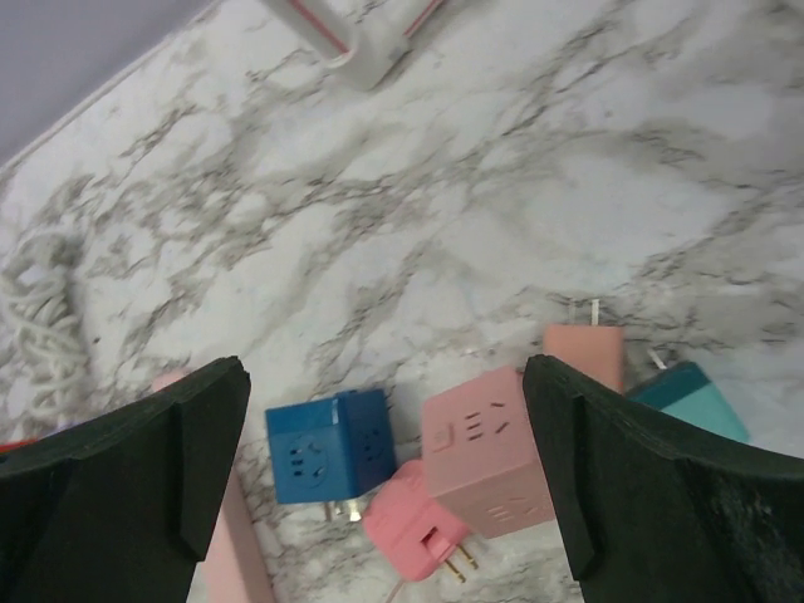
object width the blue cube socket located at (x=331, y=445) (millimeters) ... 77
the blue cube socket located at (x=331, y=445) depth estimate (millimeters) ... 285
